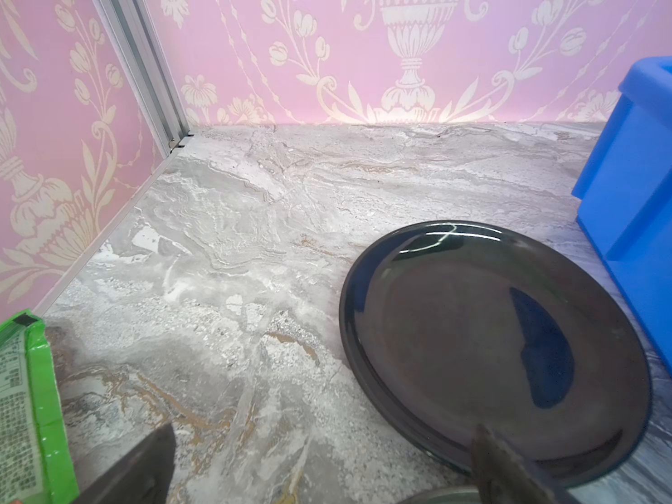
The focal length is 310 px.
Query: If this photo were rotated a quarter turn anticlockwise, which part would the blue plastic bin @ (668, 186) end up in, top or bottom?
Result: top
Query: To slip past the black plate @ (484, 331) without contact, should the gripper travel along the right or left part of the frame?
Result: left
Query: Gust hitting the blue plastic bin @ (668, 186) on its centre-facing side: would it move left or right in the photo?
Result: right
